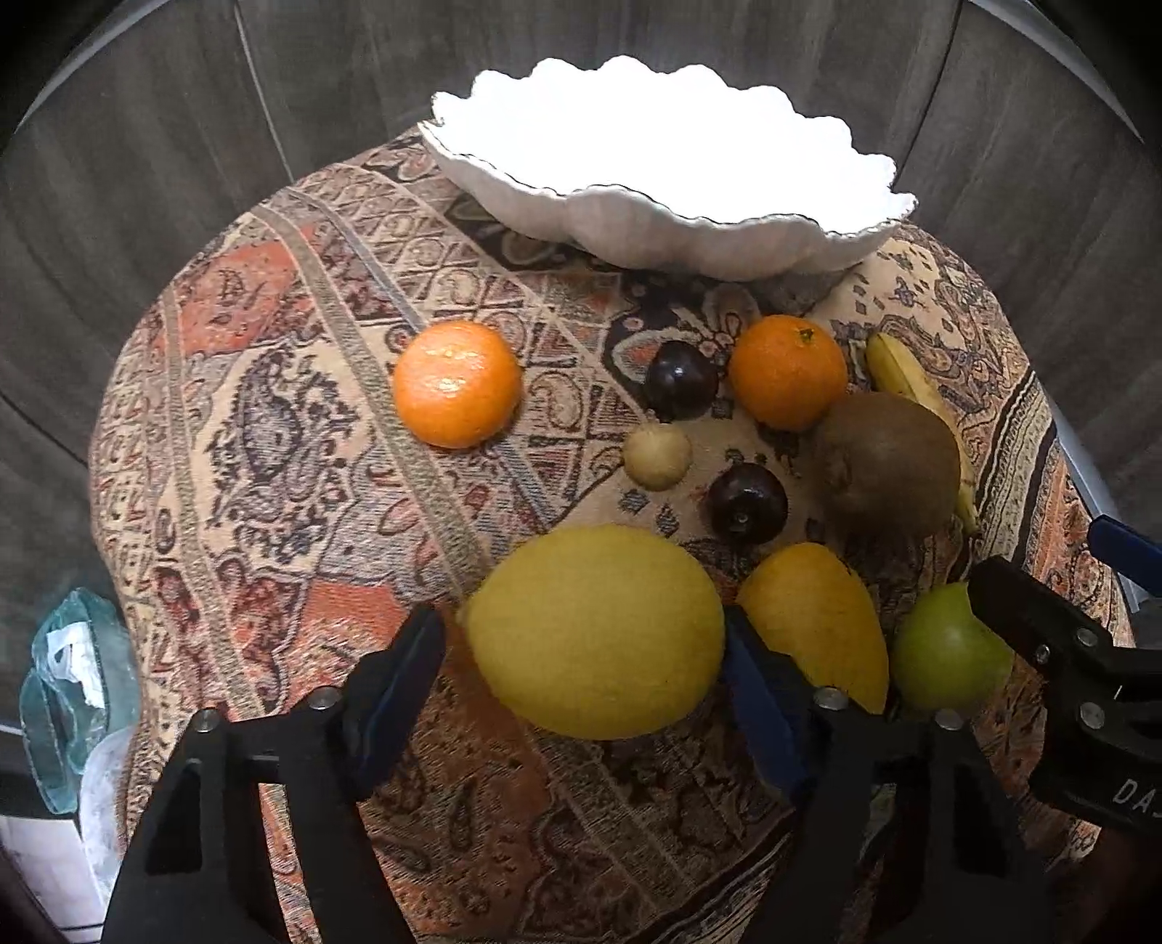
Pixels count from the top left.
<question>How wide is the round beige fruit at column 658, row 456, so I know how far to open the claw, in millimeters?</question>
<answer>23 mm</answer>
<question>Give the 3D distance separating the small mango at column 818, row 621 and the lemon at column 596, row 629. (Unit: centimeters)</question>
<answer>6.0 cm</answer>
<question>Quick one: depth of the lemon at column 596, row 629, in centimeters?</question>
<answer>8.7 cm</answer>
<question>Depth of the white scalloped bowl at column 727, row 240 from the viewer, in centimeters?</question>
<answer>13.7 cm</answer>
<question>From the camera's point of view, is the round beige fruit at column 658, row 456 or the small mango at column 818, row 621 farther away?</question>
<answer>the round beige fruit</answer>
